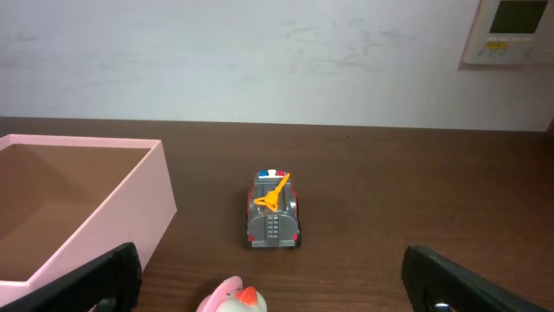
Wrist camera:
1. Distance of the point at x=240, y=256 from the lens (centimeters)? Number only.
30.5
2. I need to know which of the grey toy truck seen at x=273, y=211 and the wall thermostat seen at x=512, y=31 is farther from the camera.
wall thermostat
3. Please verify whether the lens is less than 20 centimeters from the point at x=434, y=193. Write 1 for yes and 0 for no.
0
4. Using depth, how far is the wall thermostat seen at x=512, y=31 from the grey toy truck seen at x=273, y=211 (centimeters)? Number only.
55.9
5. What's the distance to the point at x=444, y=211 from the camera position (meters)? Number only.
0.371
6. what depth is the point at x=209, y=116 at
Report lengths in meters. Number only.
0.626
